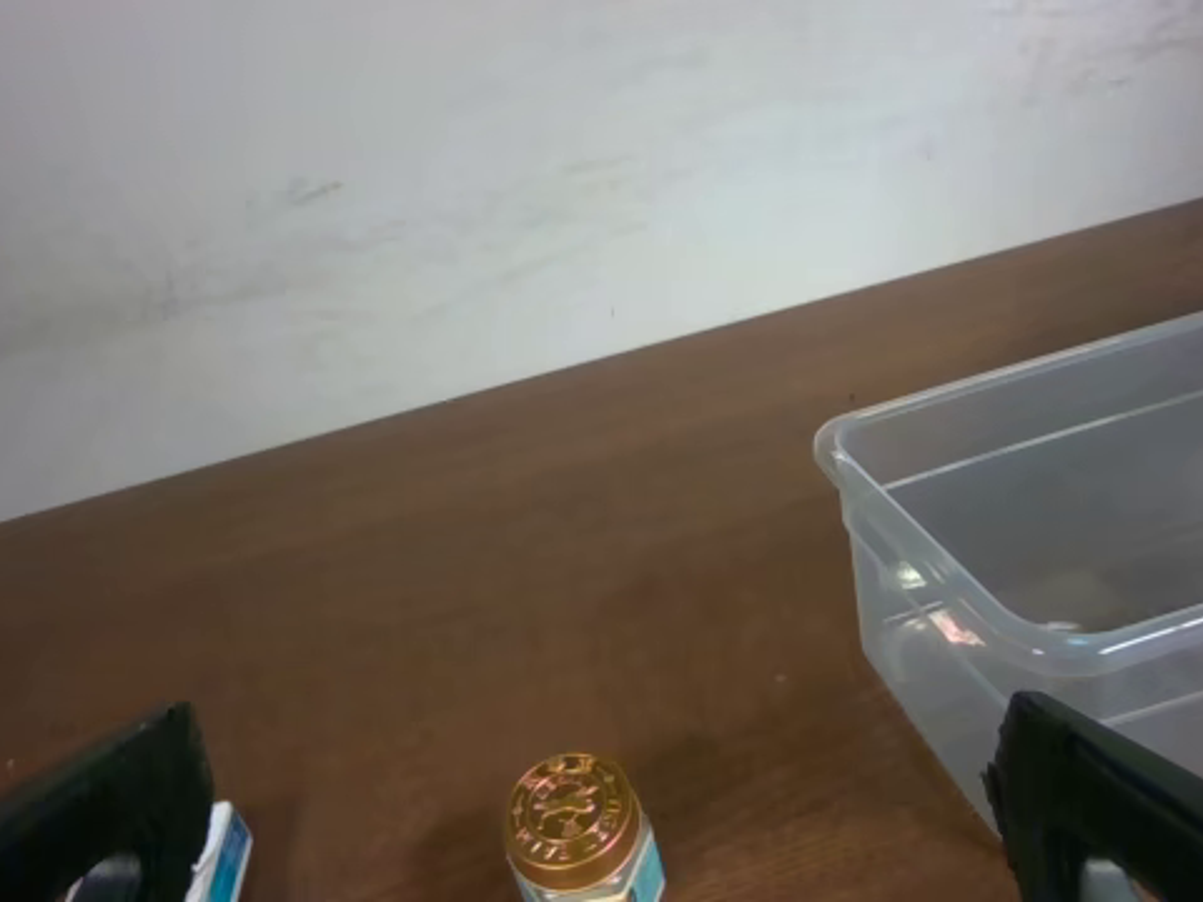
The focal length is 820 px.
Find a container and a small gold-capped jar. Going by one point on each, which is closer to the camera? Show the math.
Container: pixel (1126, 502), depth ≈ 33.8 cm
Small gold-capped jar: pixel (582, 848), depth ≈ 21.7 cm
Compare the depths: 21.7 < 33.8
Closer: small gold-capped jar
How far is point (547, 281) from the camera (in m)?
0.601
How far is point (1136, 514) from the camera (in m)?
0.343
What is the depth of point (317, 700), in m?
0.363
